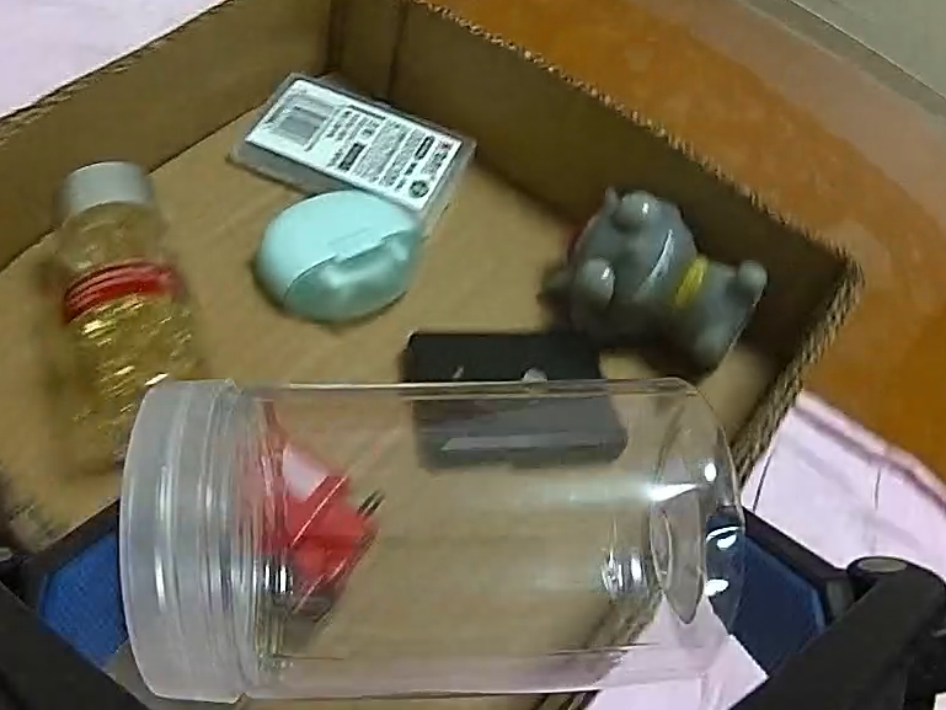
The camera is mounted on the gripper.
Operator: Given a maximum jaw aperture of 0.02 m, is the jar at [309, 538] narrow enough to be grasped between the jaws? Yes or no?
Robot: No
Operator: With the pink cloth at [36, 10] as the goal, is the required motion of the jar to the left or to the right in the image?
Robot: Left
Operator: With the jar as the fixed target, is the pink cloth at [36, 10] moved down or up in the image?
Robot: Down
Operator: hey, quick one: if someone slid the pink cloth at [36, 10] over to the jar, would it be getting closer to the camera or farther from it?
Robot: Closer
